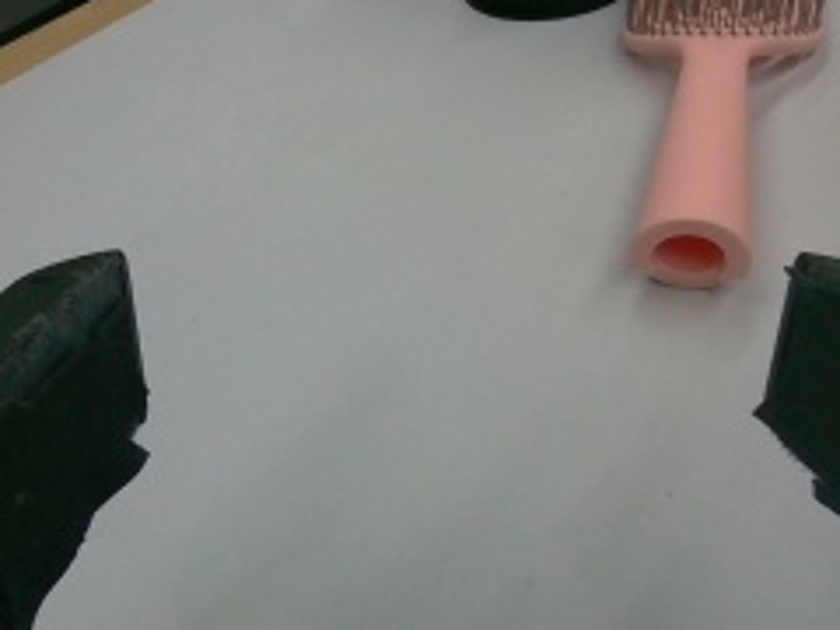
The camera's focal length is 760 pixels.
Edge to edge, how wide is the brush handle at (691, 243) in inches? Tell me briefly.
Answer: Just about 1.0 inches.
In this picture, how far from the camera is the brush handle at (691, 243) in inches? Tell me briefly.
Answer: 8.3 inches from the camera.
